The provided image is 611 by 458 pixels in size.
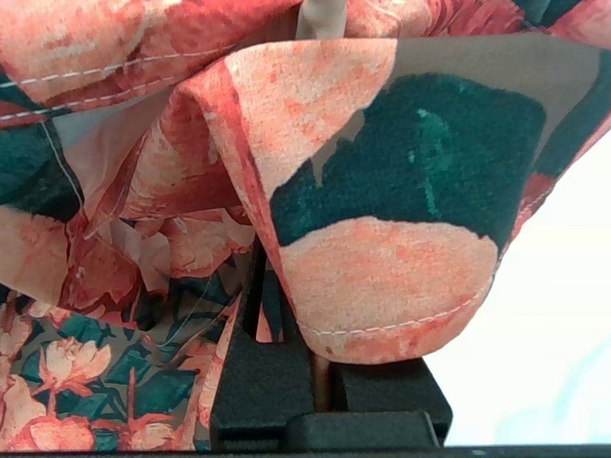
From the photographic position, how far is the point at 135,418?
32.1 centimetres

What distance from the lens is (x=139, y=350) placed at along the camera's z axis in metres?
0.342

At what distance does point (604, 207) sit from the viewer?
408 mm

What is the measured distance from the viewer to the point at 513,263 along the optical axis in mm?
377

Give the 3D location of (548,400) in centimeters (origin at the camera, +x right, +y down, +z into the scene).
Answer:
(18.1, 12.9, 32.3)

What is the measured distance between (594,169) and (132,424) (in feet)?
1.593

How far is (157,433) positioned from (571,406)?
31.5 centimetres

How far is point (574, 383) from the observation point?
32.9cm

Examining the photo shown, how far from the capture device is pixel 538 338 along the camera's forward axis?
34.6 cm

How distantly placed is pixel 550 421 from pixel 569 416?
0.049 feet

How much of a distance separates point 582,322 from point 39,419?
45.5cm

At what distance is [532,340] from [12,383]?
44.9cm

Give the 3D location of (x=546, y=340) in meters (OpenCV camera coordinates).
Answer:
(0.192, 0.090, 0.345)

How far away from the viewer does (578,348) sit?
0.342m

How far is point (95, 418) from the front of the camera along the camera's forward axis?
12.53 inches

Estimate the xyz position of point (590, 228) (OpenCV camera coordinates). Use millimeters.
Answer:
(260, 0, 397)

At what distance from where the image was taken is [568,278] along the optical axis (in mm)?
373

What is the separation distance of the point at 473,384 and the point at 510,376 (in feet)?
0.100
